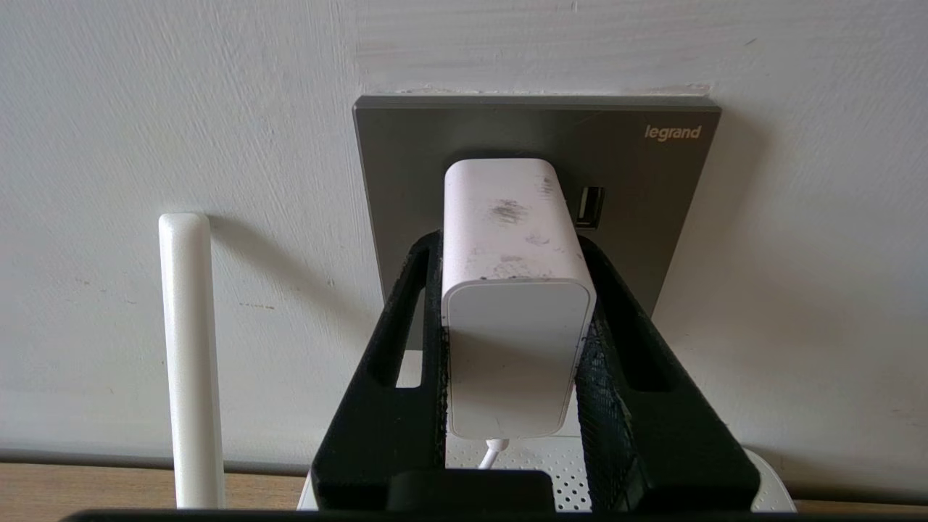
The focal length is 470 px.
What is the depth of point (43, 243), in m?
0.164
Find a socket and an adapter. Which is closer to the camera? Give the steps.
Socket: at (536, 137), depth ≈ 11.7 cm
Adapter: at (512, 290), depth ≈ 9.0 cm
Depths: 9.0 < 11.7
Closer: adapter
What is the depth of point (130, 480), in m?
0.248
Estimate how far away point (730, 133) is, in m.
0.120
